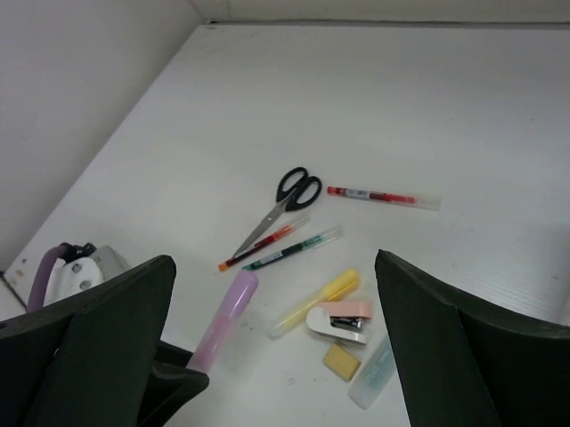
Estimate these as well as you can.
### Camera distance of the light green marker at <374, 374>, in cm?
33.5 cm

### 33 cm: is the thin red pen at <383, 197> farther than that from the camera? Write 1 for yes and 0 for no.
1

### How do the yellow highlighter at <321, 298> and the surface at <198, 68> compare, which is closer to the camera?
the yellow highlighter at <321, 298>

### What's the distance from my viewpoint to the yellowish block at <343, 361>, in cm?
35.3 cm

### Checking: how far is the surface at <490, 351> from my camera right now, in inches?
2.6 in

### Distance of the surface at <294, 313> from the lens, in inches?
15.6 in

